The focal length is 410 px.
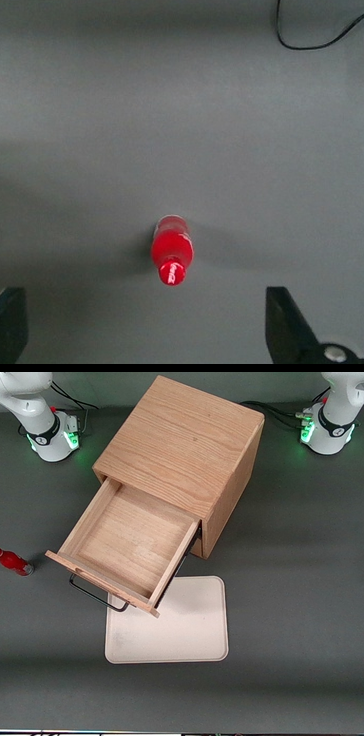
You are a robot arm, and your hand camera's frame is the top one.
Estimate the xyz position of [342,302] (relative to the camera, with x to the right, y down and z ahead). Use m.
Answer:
(0.244, 0.182, 0.638)

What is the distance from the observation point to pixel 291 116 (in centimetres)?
60.2

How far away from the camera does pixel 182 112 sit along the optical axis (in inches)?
23.43

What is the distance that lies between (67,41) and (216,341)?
50.2 centimetres

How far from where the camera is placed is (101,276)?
619mm

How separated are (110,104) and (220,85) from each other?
0.537ft

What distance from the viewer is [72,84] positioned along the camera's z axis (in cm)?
58.4

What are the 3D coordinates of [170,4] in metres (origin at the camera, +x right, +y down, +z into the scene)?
(-0.017, -0.259, 0.577)

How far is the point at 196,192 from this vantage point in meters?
0.61

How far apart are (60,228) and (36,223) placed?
3.7cm

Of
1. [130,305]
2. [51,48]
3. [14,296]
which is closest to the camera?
[14,296]

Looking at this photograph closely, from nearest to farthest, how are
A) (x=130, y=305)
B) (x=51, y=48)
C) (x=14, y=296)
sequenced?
(x=14, y=296), (x=51, y=48), (x=130, y=305)

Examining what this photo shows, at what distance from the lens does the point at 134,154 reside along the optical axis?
1.967ft

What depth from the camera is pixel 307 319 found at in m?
0.64

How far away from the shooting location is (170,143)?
600 mm

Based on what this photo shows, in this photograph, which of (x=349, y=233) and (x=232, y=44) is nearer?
(x=232, y=44)

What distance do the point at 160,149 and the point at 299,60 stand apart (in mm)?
243

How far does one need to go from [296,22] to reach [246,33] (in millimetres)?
76

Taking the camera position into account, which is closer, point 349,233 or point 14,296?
point 14,296

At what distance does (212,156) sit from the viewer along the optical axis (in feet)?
1.98

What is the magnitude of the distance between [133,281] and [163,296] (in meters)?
0.05

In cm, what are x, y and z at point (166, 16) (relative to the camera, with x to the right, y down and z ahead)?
(-2.3, -24.2, 57.8)

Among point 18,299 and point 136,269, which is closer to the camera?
point 18,299
